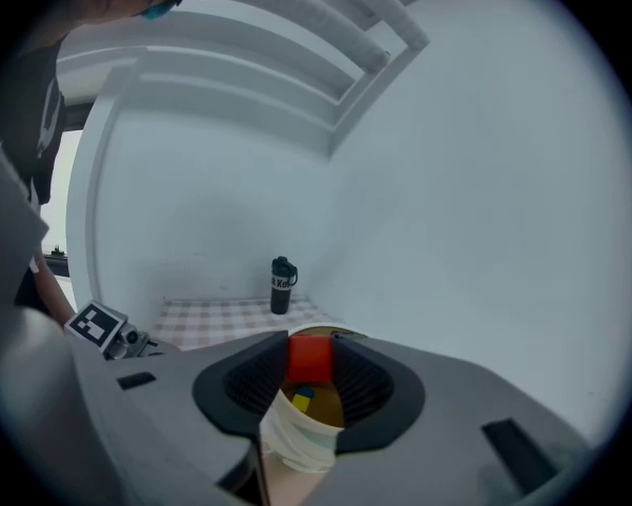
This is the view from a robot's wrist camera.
- I want to know how far the surface at [296, 347] is from the camera.
- ~0.106 metres
- checking depth order, the yellow block at [300, 401] or the surface at [215, 319] nearer the camera?
- the yellow block at [300, 401]
- Taking 0.5 metres as the threshold, is the surface at [348, 146] beyond it from the camera?
- yep
